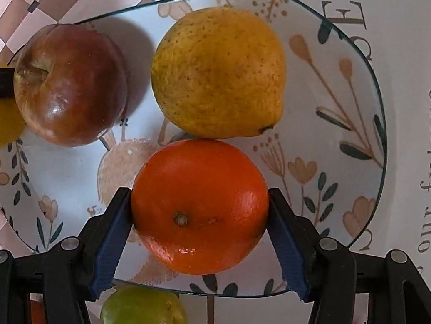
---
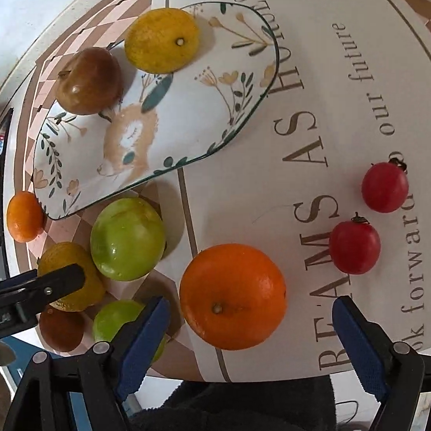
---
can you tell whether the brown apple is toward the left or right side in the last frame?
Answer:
left
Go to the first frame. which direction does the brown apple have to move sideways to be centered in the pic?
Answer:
right
